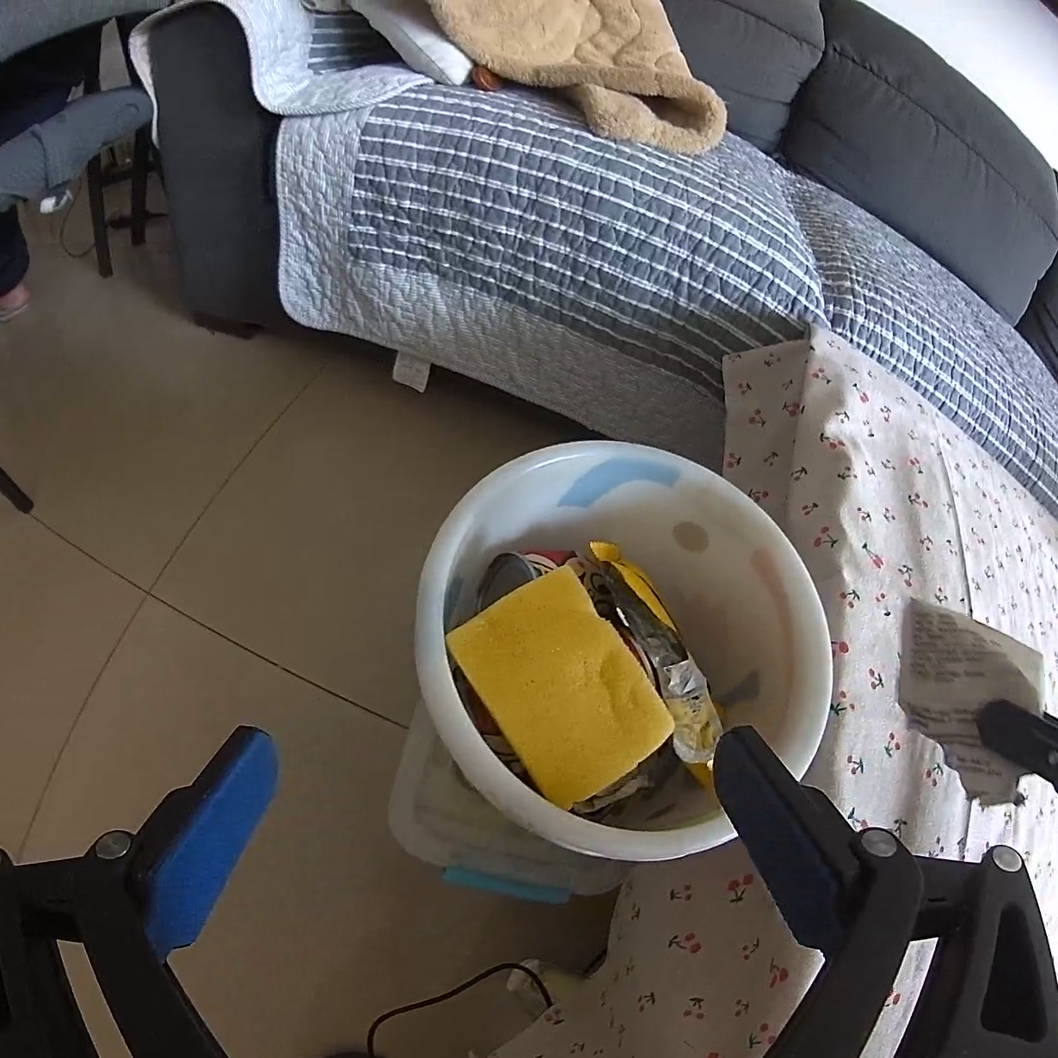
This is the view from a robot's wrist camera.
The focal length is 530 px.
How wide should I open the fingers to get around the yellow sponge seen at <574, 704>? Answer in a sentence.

A grasp on the yellow sponge seen at <574, 704> requires a jaw opening of about 58 millimetres.

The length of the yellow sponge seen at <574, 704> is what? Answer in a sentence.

The longest visible dimension of the yellow sponge seen at <574, 704> is 81 millimetres.

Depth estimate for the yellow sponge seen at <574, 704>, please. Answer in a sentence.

The camera depth at the yellow sponge seen at <574, 704> is 191 millimetres.

